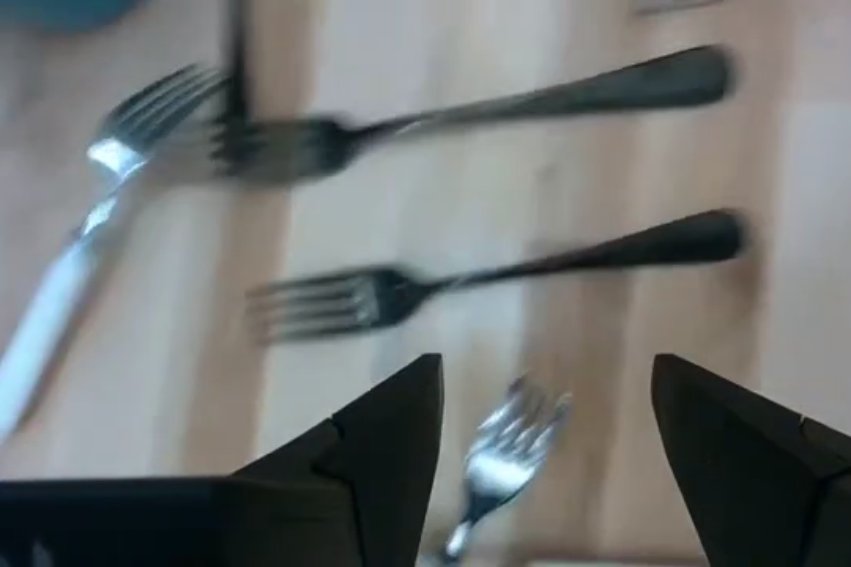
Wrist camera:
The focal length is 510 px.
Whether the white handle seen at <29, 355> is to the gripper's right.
No
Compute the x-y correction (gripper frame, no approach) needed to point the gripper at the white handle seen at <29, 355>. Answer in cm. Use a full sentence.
The alignment correction needed for the white handle seen at <29, 355> in the gripper frame is 19.8cm left and 3.8cm down.
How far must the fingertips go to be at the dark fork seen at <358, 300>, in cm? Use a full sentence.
The dark fork seen at <358, 300> sits 9.9cm from the gripper's fingertips.
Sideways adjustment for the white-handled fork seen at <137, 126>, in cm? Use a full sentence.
To line the gripper up with the white-handled fork seen at <137, 126>, it needs to move 15.2cm left.
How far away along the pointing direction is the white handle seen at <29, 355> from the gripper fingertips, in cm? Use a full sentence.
The axial distance from the jaws to the white handle seen at <29, 355> is 8.2cm.
